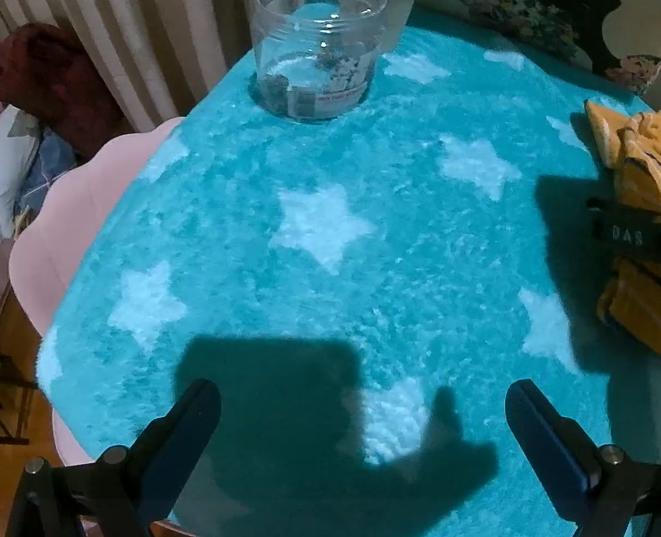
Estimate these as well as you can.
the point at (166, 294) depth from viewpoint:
18 centimetres
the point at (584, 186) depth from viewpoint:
19 centimetres
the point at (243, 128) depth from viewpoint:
22 centimetres
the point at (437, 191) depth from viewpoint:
19 centimetres
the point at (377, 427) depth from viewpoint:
15 centimetres
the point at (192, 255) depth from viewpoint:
19 centimetres
